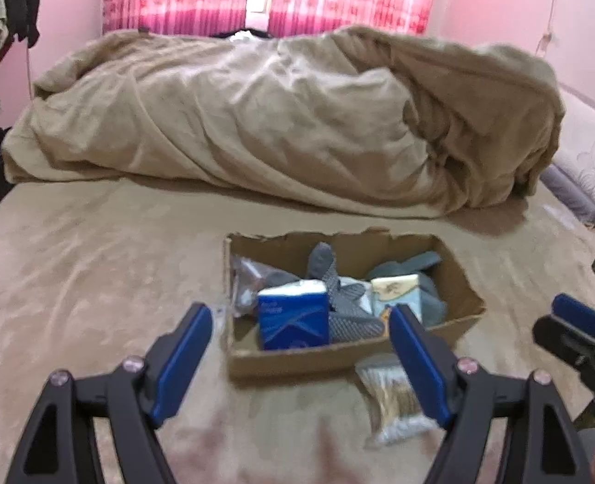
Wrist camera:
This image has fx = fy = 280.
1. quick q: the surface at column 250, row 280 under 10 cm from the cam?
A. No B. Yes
A
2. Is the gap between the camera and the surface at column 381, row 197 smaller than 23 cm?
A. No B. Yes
A
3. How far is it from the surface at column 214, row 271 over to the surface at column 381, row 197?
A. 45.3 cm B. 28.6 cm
B
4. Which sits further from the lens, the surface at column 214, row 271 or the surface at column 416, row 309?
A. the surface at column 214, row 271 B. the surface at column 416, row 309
A
